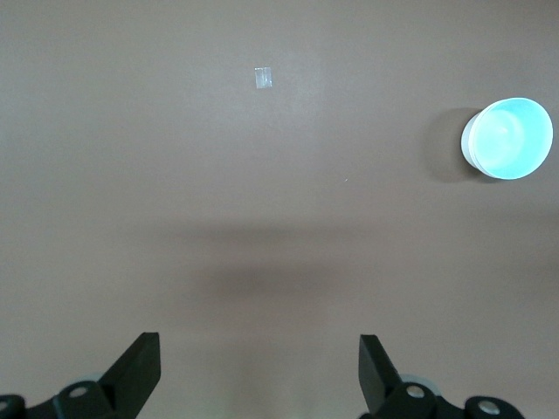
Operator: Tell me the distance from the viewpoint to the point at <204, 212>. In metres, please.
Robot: Roughly 0.559 metres
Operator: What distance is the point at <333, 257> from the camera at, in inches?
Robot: Roughly 22.8 inches
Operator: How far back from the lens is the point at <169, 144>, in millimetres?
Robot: Roughly 536 millimetres
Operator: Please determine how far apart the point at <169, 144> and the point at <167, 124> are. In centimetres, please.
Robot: Roughly 3.1 centimetres
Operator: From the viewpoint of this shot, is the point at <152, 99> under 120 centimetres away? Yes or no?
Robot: Yes
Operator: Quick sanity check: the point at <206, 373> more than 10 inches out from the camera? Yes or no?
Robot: Yes
